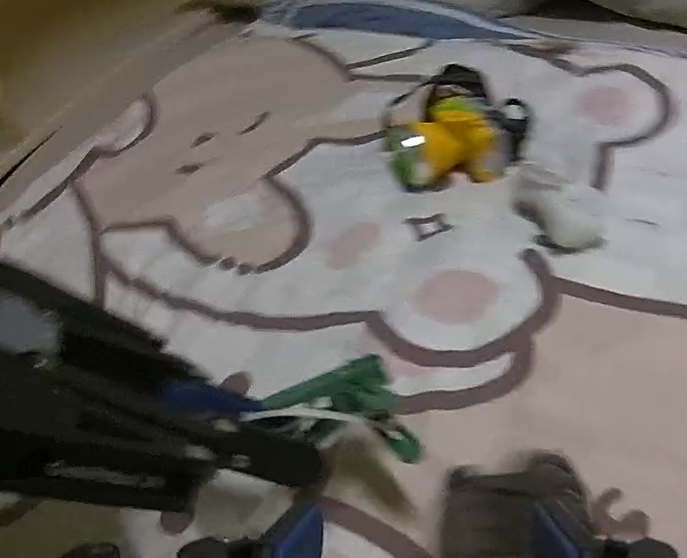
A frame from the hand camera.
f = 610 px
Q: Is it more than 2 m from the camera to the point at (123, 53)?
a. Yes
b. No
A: b.
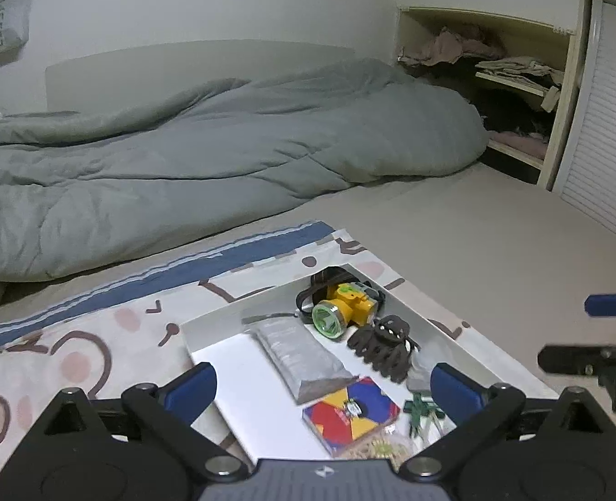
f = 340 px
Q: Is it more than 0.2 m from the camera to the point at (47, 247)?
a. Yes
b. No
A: a.
